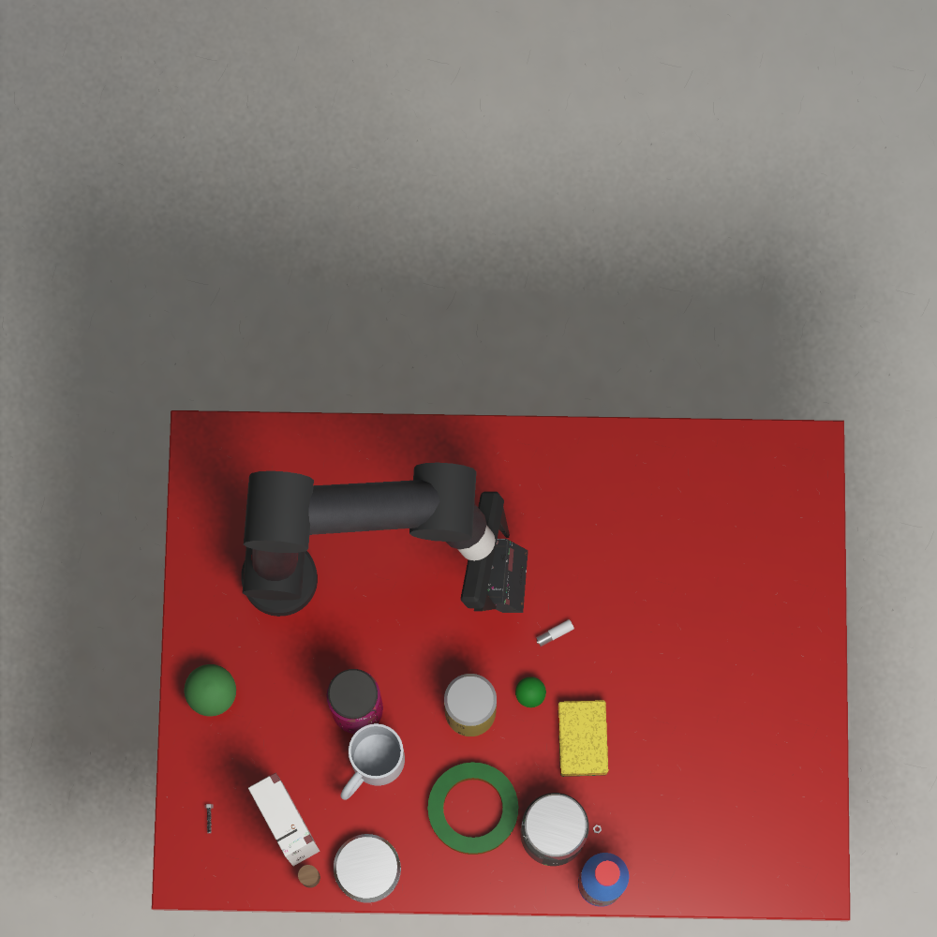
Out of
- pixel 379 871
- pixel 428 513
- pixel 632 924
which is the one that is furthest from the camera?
pixel 632 924

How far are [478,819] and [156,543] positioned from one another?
1040 millimetres

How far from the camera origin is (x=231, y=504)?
12.266ft

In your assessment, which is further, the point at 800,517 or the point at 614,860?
the point at 800,517

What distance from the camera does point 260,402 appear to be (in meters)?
4.547

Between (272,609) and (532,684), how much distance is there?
35.0 centimetres

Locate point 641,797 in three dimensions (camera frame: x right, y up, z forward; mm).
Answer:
(222, -423, 3657)

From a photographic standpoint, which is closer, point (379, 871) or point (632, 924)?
point (379, 871)

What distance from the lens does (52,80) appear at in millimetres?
4662

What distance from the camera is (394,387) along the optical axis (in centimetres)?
455.2

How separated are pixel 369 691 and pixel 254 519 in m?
0.388

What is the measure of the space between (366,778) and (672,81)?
155.2 cm

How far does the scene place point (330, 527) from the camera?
3281 millimetres

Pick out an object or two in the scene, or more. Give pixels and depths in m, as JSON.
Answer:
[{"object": "battery", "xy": [555, 632], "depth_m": 3.688}, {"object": "bottle", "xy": [602, 879], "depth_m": 3.452}]

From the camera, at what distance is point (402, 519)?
3335 mm

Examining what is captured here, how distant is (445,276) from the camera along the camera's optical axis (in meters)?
4.591

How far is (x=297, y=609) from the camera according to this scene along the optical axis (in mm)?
3689

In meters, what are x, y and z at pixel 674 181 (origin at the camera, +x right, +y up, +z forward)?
(0.334, 0.466, 4.624)
